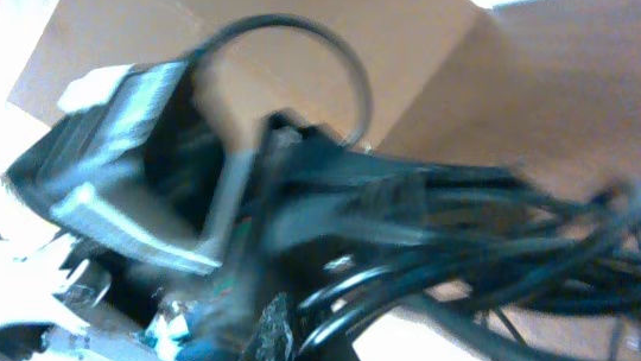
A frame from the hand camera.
closer: the spot at [246, 293] or the spot at [448, 124] = spot at [246, 293]
closer: the spot at [588, 108] or the spot at [308, 260] = spot at [308, 260]
closer: the spot at [240, 118] or the spot at [135, 147] = spot at [135, 147]
